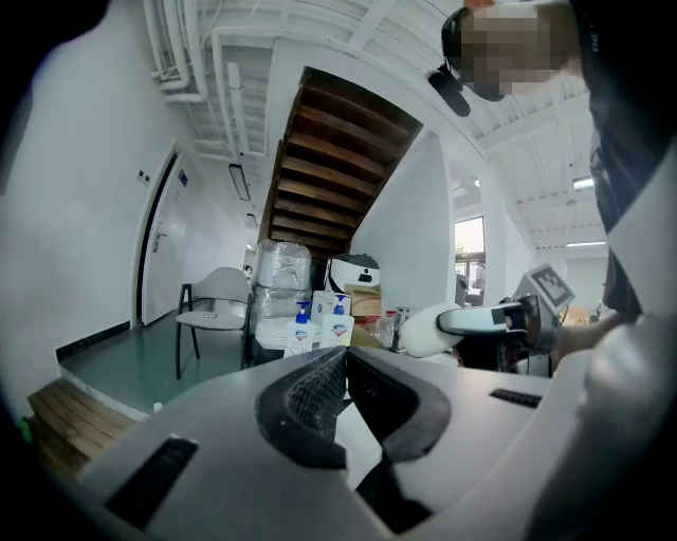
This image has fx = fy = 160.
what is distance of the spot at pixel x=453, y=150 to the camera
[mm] About 1303 millimetres from the camera.
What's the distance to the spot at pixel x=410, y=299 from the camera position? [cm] About 138.2 centimetres.
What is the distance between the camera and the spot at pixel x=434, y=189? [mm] Close to 1268 millimetres.
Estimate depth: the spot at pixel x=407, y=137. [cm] 135.8 centimetres or so.
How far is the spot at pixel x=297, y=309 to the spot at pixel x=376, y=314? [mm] Estimated: 703 millimetres.
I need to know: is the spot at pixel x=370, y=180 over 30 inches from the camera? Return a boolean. True
